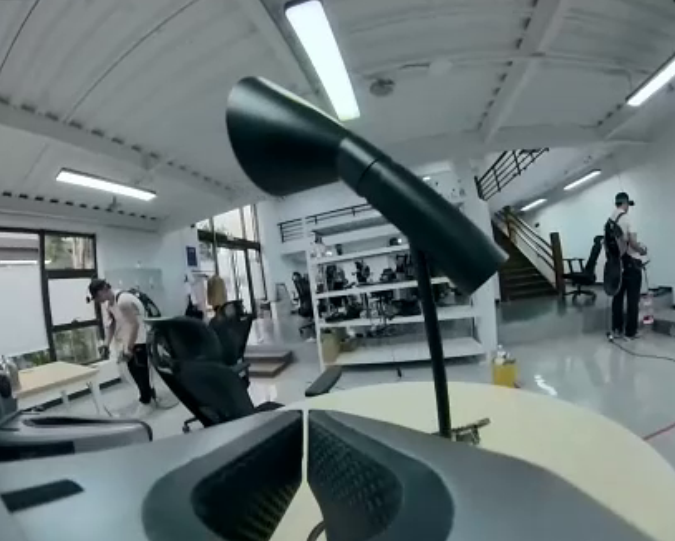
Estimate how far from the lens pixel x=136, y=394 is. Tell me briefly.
Approximately 8.5 feet.
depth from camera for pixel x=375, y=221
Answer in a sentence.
Pixel x=375, y=221 sits about 10.6 feet away.
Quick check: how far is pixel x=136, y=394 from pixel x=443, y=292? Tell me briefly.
Best guess: 20.7 feet.
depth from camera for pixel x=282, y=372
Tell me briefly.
About 10.5 feet.
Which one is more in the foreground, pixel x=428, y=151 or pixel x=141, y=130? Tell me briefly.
Pixel x=141, y=130.
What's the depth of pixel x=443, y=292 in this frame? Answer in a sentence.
It's roughly 19.1 feet from the lens.
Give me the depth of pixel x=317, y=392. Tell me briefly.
3.0 feet from the camera.
